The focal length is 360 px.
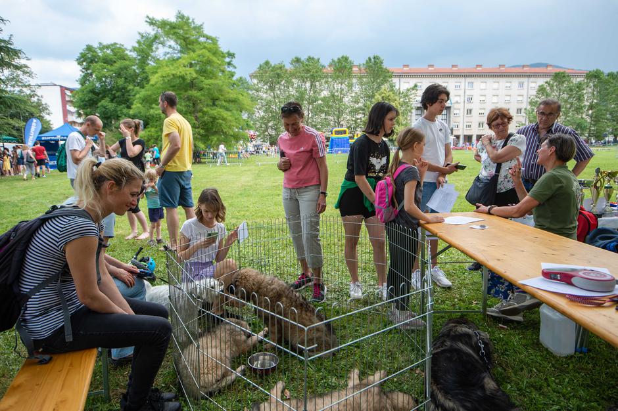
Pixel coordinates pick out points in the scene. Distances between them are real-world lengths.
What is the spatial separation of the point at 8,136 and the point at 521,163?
31.0 m

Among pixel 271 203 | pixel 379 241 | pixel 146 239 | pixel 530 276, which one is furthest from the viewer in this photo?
pixel 271 203

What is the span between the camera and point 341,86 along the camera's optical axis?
6175 cm

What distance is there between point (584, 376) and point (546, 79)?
307 feet

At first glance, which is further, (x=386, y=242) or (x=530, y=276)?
(x=386, y=242)

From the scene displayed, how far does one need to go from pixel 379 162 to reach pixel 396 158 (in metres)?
0.42

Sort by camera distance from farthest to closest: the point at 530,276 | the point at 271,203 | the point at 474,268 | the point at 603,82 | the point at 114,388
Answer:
the point at 603,82 → the point at 271,203 → the point at 474,268 → the point at 114,388 → the point at 530,276

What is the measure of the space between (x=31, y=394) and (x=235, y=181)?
13677 mm

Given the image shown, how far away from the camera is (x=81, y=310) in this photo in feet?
6.77

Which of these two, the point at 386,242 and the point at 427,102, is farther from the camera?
the point at 427,102

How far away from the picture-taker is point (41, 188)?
1402cm

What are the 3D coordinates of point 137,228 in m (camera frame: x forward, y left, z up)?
(7.31, 3.49, -0.48)

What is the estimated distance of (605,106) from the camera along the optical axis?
55.4m

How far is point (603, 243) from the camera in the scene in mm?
3514

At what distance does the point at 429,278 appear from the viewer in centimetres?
195

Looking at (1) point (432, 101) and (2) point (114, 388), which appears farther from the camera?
(1) point (432, 101)

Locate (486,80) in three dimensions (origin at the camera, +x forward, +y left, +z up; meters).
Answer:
(78.94, -39.14, 27.56)

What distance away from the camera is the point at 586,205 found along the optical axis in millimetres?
5496

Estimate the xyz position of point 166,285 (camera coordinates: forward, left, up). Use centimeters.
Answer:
(355, 141, -80)

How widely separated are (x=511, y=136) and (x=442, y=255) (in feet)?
6.97

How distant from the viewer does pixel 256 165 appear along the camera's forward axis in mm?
25062

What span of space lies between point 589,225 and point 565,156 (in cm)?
152

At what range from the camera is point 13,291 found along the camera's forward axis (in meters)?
1.86
